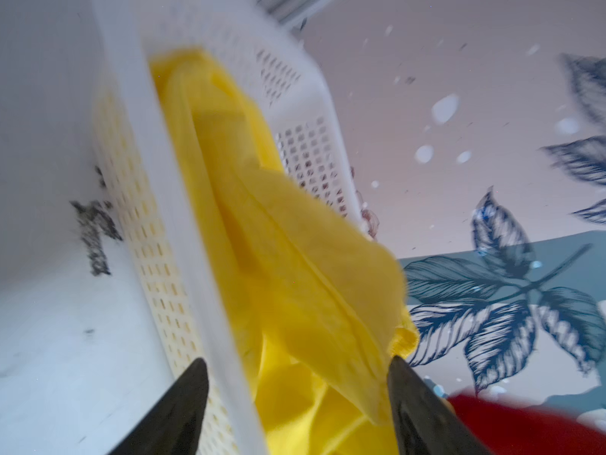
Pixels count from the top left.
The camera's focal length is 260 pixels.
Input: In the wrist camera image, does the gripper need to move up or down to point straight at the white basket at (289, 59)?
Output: up
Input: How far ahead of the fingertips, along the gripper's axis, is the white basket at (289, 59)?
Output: 8.7 inches
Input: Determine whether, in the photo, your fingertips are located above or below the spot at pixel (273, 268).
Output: below
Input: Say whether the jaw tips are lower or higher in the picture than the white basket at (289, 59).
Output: lower
